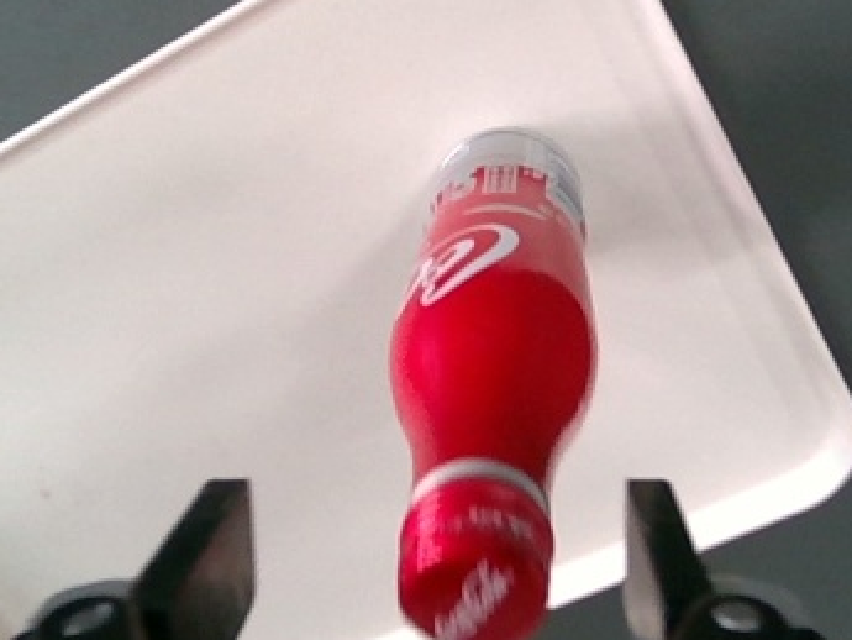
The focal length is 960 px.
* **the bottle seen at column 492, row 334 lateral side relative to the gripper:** right
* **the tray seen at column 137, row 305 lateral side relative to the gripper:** left
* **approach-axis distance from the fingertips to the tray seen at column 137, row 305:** 18.2 centimetres
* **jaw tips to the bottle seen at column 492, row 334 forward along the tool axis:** 3.4 centimetres
